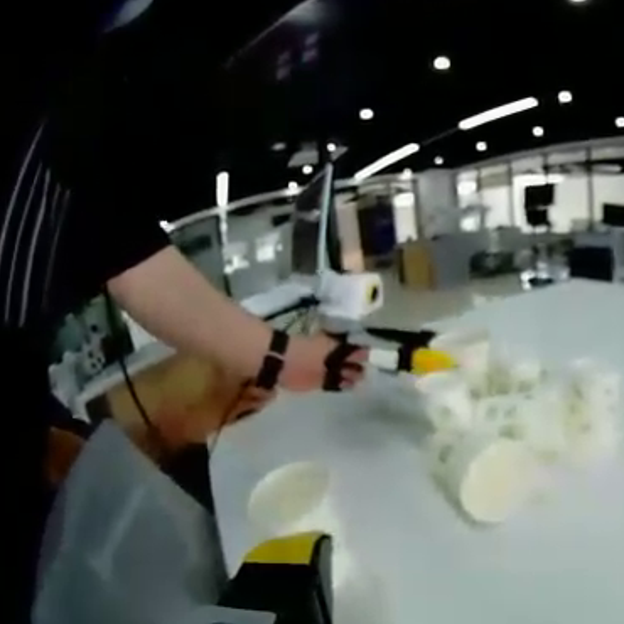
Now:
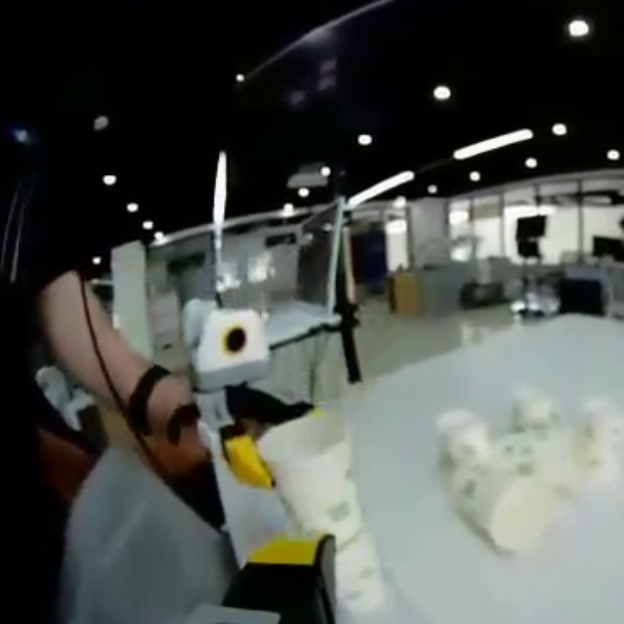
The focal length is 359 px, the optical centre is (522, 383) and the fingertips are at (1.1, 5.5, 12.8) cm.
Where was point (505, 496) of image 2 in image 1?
[477, 464]
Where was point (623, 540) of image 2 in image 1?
[612, 511]
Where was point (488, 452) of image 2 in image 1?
[468, 415]
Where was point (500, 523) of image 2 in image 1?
[472, 492]
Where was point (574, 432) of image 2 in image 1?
[563, 394]
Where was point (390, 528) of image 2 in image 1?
[364, 496]
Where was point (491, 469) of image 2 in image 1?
[470, 433]
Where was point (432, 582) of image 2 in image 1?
[401, 553]
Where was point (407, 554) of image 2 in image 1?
[374, 522]
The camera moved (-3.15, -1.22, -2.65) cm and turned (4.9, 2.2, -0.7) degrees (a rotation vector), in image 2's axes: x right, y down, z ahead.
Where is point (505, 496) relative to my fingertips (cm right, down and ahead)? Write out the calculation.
Match in image 1: (477, 464)
Lens distortion: small
Without the rotation = (477, 464) rotated by (-4.9, -2.2, 0.7) degrees = (460, 497)
Parallax in x = 460 - 505 = -45 px
Pixels from centre = 460 - 522 = -62 px
Depth = (focal length × move right - pixels from centre × move ahead) / parallax = (359 × (-3.15) - (-62) × (-2.65)) / (-45) = (-1130.85 - 164.3) / (-45) = -1295.15 / (-45) = 28.8 cm
Right of the camera ≈ -1.4 cm
Down from the camera ≈ 9.4 cm
Offset = (right, down, depth) - fingertips = (-1.4, 9.4, 28.8) - (1.1, 5.5, 12.8) = (-2.5, 3.9, 16.0) cm
Would the fingertips close on that exact spot? no
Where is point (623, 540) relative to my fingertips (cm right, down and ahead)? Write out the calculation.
Match in image 1: (612, 511)
Lens distortion: too large to triangulate
Depth ≈ 30.7 cm
Right of the camera ≈ 9.5 cm
Down from the camera ≈ 14.9 cm
Offset = (right, down, depth) - fingertips = (9.5, 14.9, 30.7) - (1.1, 5.5, 12.8) = (8.4, 9.4, 17.9) cm
Would the fingertips close on that exact spot? no
